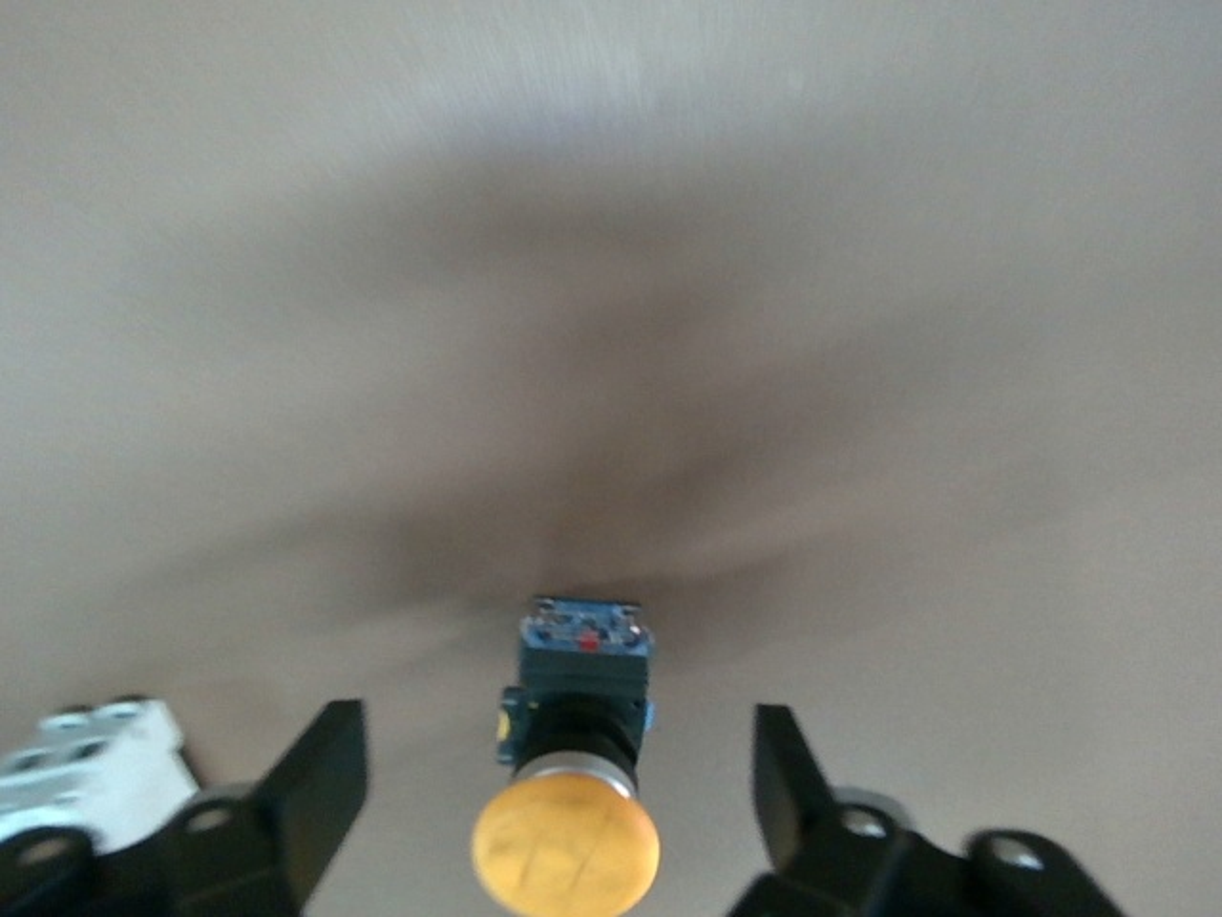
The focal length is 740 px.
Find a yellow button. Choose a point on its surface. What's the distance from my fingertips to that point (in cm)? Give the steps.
Where the fingertips would meet: pixel (567, 730), depth ≈ 16.4 cm
Yellow button: pixel (562, 849), depth ≈ 14.7 cm
Forward = object depth − fingertip depth = 14.7 − 16.4 = -1.7 cm
Right of the fingertips ≈ 0.0 cm
Down from the fingertips ≈ 1.8 cm
Total distance = √(forward² + right² + down²) = √((-1.7)² + 0.0² + 1.8²) = 2.5 cm
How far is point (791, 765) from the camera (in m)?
0.125
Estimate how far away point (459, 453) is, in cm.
20.0
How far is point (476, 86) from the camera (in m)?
0.167
